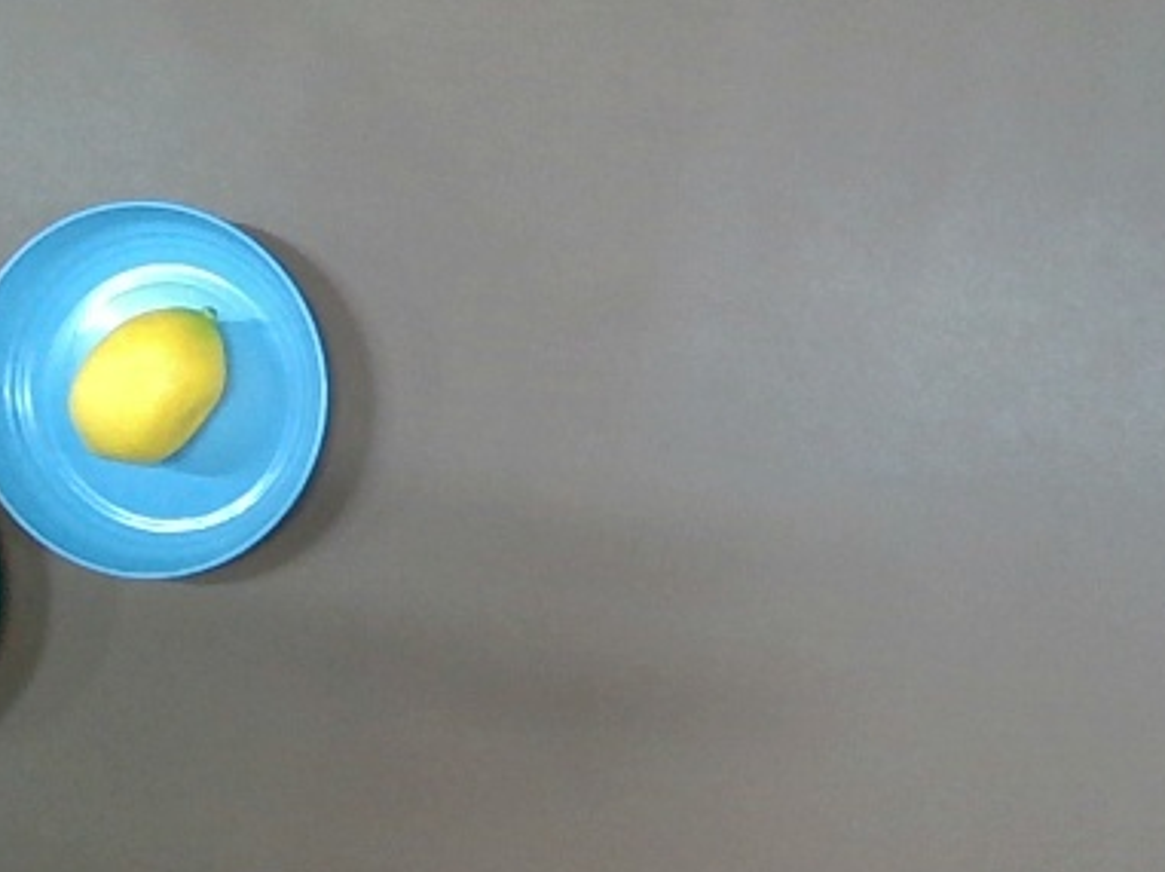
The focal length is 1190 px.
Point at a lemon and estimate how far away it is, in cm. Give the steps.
Position in the image: (148, 390)
Edges: (148, 313), (148, 463)
Apparent span = 463 − 313 = 150 px
Physical span ≈ 7.7 cm
Distance = focal length × physical span ÷ apparent span = 1190 × 7.7 ÷ 150 = 61.1 cm
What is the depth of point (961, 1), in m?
0.606
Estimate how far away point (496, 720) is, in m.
0.649
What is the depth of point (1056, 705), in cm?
62.7
